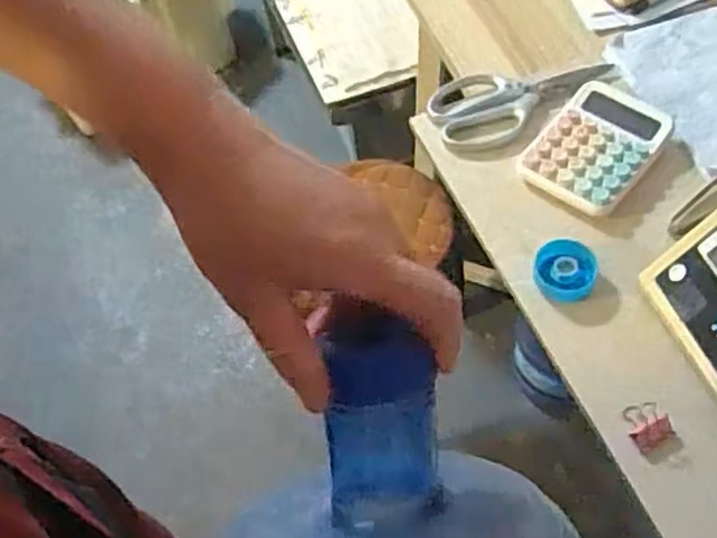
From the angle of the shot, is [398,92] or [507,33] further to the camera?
[398,92]

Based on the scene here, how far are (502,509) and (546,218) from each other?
416 mm

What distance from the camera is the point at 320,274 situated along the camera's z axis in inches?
12.34

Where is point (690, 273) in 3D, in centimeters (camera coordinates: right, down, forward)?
(28.2, 0.4, 62.3)

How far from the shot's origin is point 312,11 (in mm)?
1562

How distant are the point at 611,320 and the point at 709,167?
0.213 m

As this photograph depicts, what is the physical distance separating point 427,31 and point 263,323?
2.437ft

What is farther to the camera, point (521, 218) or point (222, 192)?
point (521, 218)

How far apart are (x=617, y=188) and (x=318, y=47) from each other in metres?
0.881

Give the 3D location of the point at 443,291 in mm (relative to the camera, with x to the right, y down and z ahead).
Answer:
(36, 10, 315)

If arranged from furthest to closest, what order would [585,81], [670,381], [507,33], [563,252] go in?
[507,33] > [585,81] > [563,252] > [670,381]

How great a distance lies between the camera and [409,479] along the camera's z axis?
1.155ft

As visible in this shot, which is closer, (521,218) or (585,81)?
(521,218)

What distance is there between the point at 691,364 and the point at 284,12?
114.6 centimetres

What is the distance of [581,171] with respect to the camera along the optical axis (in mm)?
738

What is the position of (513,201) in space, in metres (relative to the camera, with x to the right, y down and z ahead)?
(0.155, -0.065, 0.748)

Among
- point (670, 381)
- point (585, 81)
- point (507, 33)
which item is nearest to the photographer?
point (670, 381)

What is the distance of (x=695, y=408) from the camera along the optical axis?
23.26 inches

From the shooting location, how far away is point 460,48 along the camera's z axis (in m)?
0.968

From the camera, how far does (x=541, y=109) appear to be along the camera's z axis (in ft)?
2.662

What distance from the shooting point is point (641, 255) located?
2.288 feet

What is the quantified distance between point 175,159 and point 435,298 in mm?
119

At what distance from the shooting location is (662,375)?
2.021 ft
